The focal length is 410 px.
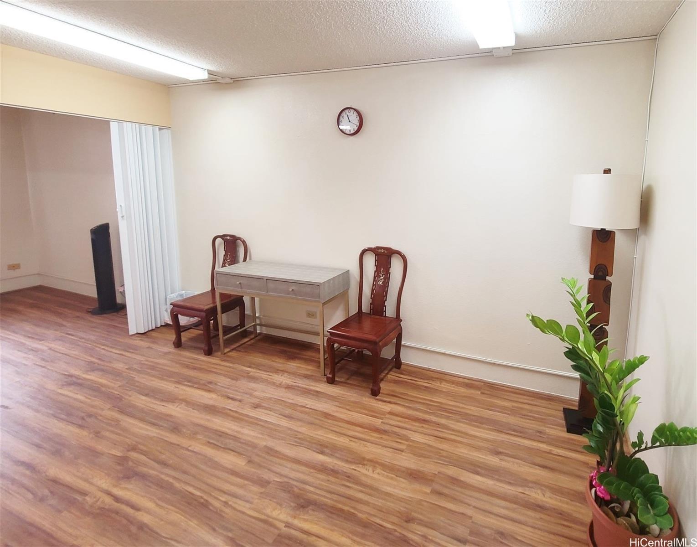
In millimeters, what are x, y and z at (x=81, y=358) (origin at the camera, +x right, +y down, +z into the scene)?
(-2549, 815, 3932)

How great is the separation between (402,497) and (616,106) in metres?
2.85

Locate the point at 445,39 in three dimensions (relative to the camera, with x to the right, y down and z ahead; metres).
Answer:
(0.66, -1.60, 2.82)

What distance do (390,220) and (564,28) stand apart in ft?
5.88

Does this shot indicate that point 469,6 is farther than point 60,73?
No

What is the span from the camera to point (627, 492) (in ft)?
5.16

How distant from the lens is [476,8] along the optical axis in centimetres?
226

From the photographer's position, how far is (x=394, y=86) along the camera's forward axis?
135 inches

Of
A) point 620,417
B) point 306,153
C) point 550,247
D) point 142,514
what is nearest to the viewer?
point 620,417

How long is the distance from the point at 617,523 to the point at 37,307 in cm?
642

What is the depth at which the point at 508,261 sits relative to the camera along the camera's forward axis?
3.25m

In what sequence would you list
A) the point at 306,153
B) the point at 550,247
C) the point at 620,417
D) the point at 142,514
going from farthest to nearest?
the point at 306,153 → the point at 550,247 → the point at 142,514 → the point at 620,417

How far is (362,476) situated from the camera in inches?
93.2

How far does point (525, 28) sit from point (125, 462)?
3.64 metres

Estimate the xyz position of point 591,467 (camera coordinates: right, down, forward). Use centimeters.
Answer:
(142, 114, 241)

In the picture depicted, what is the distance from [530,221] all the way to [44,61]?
409 centimetres

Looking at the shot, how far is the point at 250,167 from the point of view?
13.8 feet

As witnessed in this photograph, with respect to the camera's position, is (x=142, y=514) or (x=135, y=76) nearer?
(x=142, y=514)

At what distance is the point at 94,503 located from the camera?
2164 mm

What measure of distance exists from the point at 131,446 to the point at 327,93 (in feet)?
10.4

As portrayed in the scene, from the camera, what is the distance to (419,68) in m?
3.31

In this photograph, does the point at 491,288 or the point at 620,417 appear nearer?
the point at 620,417

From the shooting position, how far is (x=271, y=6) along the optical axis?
2.33 meters
